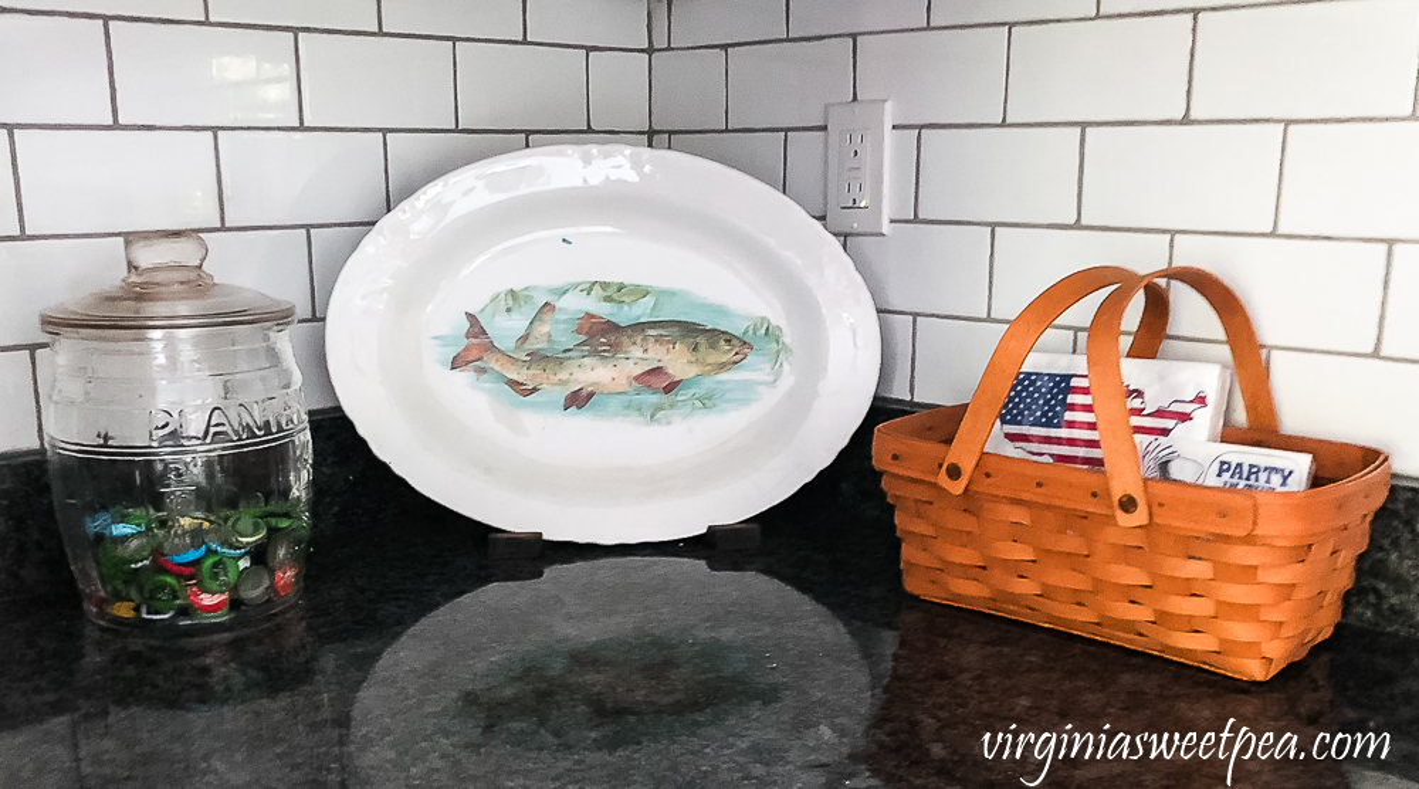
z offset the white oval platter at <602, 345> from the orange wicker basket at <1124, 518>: 30.8 cm
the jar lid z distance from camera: 109.1 cm
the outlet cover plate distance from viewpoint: 132.3 cm
